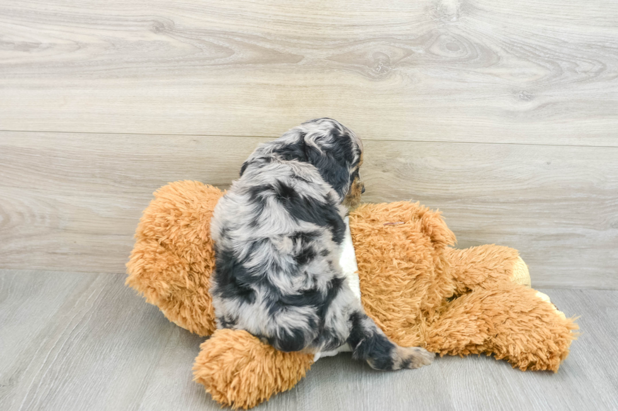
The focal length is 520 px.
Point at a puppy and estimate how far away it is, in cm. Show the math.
Location: (297, 248)
Opposite edges: (277, 139), (316, 350)
Span in the image = √((316 - 277)² + (350 - 139)²) = 215 px
Actual span ≈ 22.3 cm
Depth = focal length × actual span / span in the image = 520 × 22.3 / 215 = 53.9 cm
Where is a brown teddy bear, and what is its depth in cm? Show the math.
Location: (385, 282)
Opposite edges: (127, 279), (574, 323)
Span in the image = √((574 - 127)² + (323 - 279)²) = 449 px
Actual span ≈ 51.0 cm
Depth = focal length × actual span / span in the image = 520 × 51.0 / 449 = 59.1 cm
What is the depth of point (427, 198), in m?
0.714
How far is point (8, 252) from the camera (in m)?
0.762
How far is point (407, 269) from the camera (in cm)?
59.1
